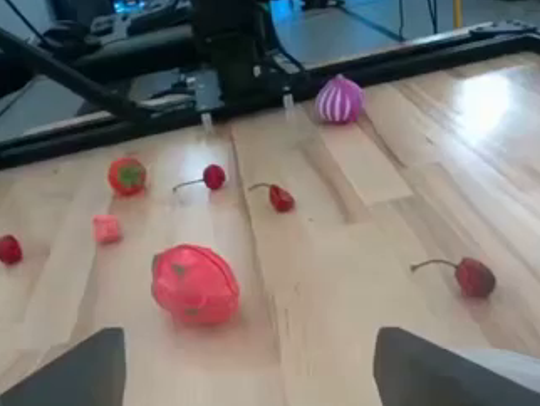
If the red cherry at (7, 247) is pushed straight away from the toy fruit at (195, 282), which way does the red cherry at (7, 247) slide in the image, right or left? Answer in JSON.
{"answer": "left"}

With x counting up from the image's left edge, would assigning the toy fruit at (195, 282)'s x to the red cherry at (7, 247) by mistake give an x that is too large or too small? Answer in JSON.
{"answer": "too large"}

